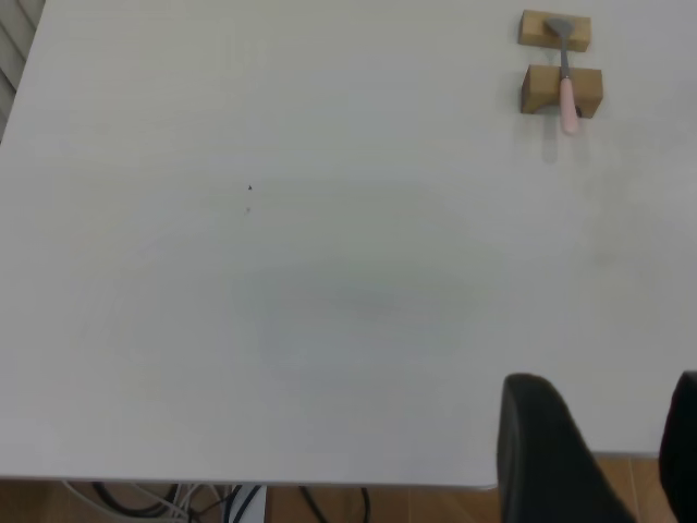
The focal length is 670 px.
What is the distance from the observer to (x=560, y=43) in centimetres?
59.4

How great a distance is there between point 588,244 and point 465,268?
0.324 ft

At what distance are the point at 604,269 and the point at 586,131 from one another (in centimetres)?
12.9

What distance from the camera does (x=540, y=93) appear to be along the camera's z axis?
554 millimetres

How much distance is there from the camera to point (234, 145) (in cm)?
56.8

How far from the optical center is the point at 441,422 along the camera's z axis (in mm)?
468

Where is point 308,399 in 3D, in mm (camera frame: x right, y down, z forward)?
(-34, 93, 476)

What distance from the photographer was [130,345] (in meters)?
0.494

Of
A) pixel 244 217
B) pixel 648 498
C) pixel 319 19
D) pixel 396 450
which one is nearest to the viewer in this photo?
pixel 396 450

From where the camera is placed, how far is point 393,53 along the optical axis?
608 mm

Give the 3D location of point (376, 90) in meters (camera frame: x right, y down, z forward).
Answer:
(0.018, -0.158, 0.590)

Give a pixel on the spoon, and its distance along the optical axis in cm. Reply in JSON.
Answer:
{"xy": [566, 76], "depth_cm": 54.5}

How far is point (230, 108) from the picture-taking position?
584mm

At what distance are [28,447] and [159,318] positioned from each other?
0.122 metres

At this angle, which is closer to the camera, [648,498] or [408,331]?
[408,331]

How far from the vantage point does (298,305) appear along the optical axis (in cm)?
50.6

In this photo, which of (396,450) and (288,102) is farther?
(288,102)

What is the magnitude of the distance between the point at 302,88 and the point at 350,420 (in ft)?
0.972
